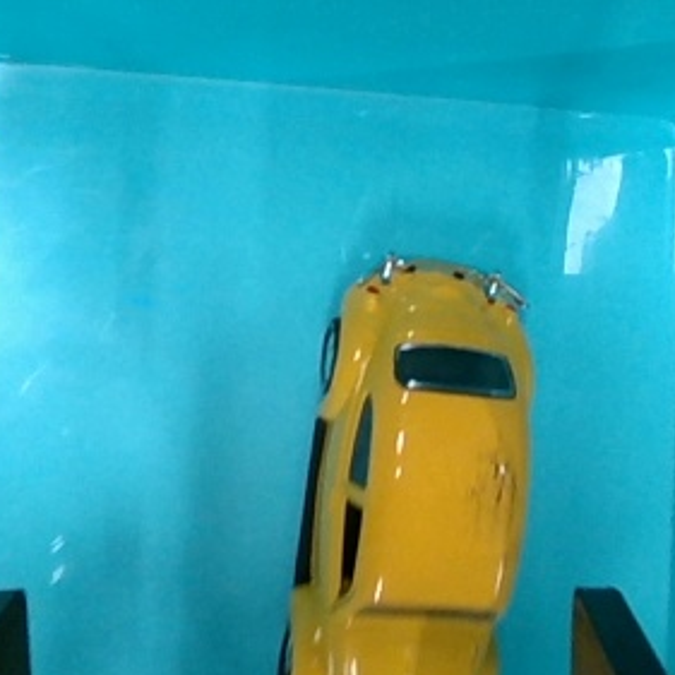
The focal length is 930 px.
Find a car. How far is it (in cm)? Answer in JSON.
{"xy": [414, 510], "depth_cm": 17.5}
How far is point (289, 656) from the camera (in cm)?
19.1
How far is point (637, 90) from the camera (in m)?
0.199
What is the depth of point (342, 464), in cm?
18.2
